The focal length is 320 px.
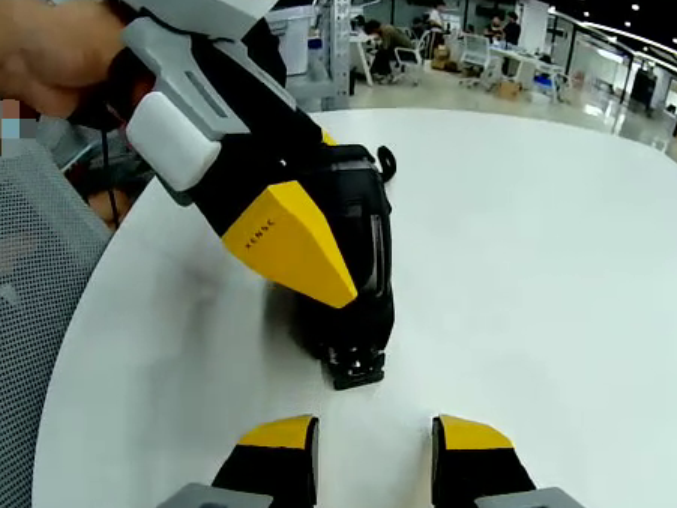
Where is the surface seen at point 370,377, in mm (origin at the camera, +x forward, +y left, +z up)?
(141, -14, -58)

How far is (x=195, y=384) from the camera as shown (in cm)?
14.5

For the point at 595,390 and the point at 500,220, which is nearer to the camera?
the point at 595,390

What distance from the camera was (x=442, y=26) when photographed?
12.766ft

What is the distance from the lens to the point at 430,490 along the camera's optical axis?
0.335 ft

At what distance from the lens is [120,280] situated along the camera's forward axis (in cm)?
20.5

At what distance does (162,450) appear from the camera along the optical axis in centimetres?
11.6

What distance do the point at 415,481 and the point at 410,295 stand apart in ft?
0.350

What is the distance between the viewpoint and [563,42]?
3.270m

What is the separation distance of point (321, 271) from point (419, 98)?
348.6 centimetres

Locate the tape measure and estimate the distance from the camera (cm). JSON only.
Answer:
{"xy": [371, 239], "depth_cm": 12.9}

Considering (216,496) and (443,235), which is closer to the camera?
(216,496)

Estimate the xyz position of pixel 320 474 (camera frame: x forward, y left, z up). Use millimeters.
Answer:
(112, 11, -93)

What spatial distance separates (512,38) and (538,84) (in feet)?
3.495

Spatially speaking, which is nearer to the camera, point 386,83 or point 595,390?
point 595,390

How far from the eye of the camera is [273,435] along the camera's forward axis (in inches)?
3.57

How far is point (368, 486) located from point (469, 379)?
7.3 cm

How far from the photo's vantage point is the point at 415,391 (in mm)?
139
